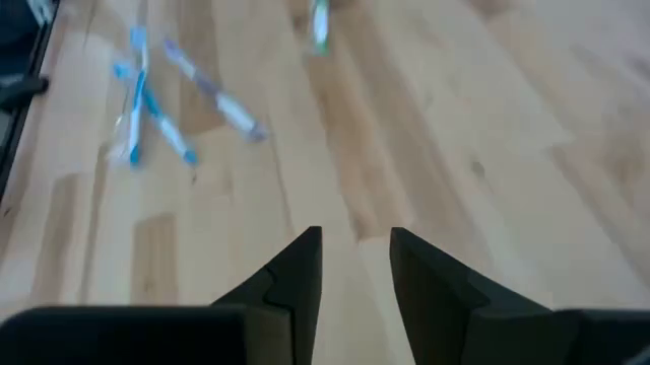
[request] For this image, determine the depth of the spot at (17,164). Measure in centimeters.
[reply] 33.9 centimeters
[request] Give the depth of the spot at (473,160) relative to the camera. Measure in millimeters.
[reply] 250 millimeters
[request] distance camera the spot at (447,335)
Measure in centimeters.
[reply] 6.6 centimeters
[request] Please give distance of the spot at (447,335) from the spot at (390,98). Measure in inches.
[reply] 9.9 inches
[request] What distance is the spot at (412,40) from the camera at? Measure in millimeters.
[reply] 321 millimeters
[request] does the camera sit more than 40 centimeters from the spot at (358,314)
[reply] Nope
